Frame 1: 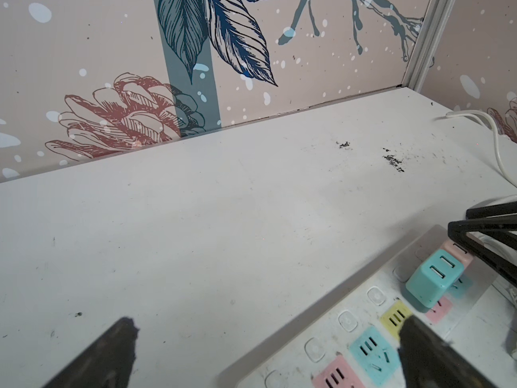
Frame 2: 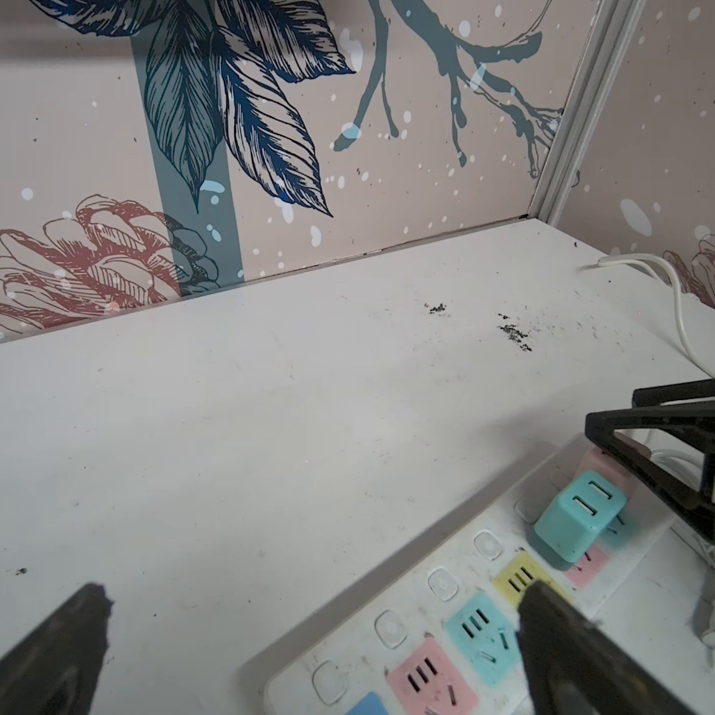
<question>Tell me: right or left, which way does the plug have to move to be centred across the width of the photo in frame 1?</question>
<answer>Left.</answer>
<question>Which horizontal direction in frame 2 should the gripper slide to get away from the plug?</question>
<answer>Left.</answer>
